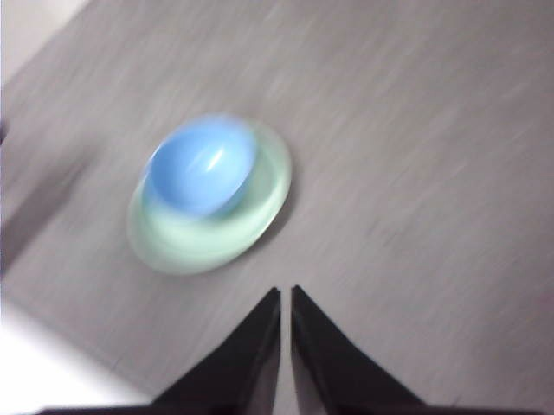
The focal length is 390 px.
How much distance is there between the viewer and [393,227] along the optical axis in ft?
1.469

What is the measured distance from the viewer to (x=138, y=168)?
1.865 feet

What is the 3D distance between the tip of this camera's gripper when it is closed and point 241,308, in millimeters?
325

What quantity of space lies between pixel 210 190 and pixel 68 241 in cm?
20.5

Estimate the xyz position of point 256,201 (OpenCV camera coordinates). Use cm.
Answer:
(-3.4, -0.7, 48.9)

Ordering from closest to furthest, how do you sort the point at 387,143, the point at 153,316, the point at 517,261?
the point at 517,261 < the point at 153,316 < the point at 387,143

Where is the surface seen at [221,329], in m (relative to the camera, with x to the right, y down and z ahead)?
(-0.068, 0.135, 0.426)

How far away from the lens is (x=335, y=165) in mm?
506

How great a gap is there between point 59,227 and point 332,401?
0.569 meters

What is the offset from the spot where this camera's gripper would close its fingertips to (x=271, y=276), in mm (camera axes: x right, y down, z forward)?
(-15, 50, 322)

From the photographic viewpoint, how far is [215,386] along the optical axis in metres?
0.071

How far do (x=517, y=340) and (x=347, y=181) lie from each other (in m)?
0.242

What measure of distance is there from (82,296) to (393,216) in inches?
15.22

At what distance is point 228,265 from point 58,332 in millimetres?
215

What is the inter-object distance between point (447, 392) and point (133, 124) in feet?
1.810

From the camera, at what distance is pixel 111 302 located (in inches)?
18.44

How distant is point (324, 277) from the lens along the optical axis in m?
0.433

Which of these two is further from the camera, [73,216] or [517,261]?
[73,216]

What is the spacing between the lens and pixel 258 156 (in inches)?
20.97

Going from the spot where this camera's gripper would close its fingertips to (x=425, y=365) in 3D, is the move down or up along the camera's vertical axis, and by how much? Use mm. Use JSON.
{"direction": "down", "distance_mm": 122}

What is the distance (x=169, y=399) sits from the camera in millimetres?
68

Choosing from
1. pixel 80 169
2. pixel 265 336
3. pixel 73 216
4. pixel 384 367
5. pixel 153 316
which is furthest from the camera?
pixel 80 169

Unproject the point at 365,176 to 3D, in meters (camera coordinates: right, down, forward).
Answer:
(0.102, -0.037, 0.489)

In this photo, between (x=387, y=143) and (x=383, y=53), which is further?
(x=383, y=53)

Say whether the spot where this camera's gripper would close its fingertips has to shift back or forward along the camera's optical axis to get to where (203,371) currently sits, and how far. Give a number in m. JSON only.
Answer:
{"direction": "back", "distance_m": 0.047}

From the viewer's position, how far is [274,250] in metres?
0.461

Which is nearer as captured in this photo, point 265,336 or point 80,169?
point 265,336
